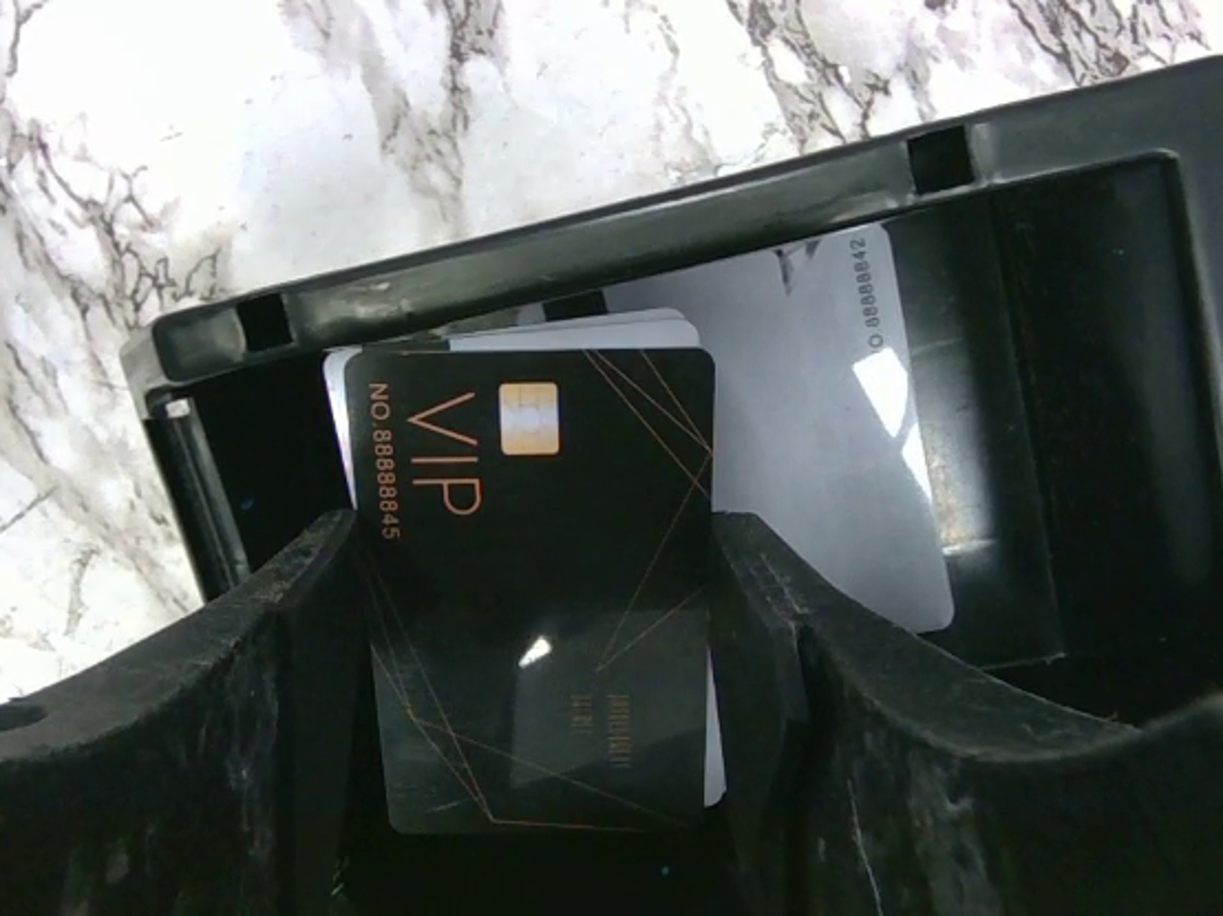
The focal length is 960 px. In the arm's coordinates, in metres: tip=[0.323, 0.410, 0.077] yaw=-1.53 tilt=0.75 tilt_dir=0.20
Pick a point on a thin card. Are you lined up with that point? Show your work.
Thin card: at (530, 451)
Going straight down, the gripper lands at: (544, 530)
Offset right in the picture ≈ 0.000 m
Offset up in the picture ≈ 0.014 m
Picture right, in the arm's axes = (cos(yaw), sin(yaw)) = (cos(-1.53), sin(-1.53)) = (0.041, -0.999)
Picture up, in the arm's axes = (-sin(yaw), cos(yaw)) = (0.999, 0.041)
Move = offset right × picture right + offset up × picture up = 0.000 × (0.041, -0.999) + 0.014 × (0.999, 0.041) = (0.014, 0.001) m
Target = tip + move = (0.323, 0.410) + (0.014, 0.001) = (0.337, 0.411) m
Distance to move = √(0.014² + 0.001²) = 0.014 m
Lined up (within 0.02 m)? 0.014 < 0.02, so yes
